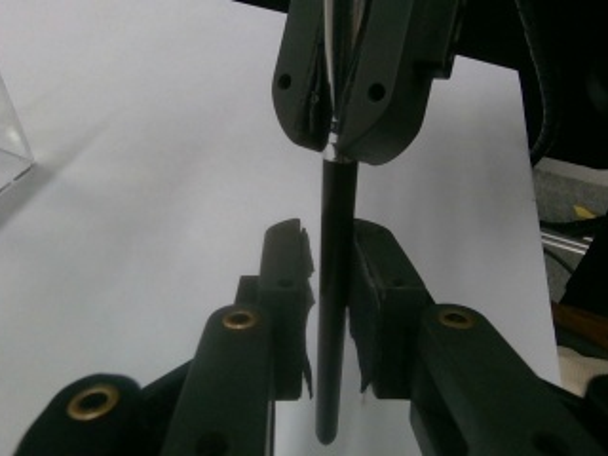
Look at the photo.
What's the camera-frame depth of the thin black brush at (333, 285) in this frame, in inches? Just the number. 4
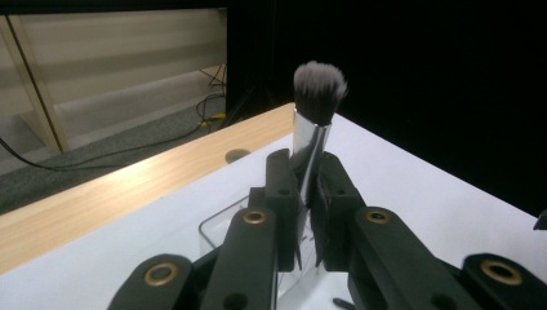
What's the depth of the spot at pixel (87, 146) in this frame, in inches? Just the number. 55
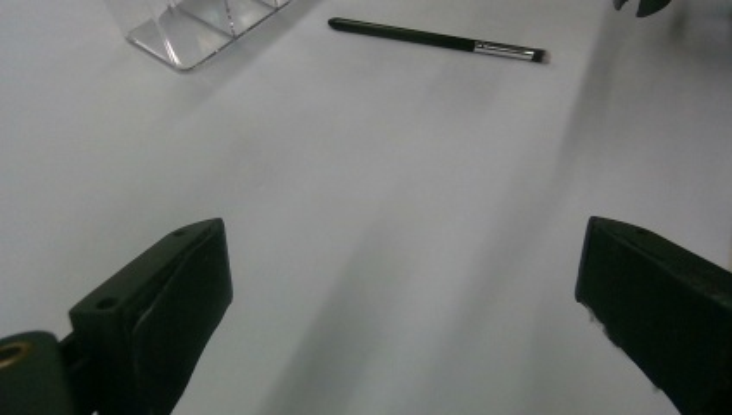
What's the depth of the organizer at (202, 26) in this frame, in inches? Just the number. 9
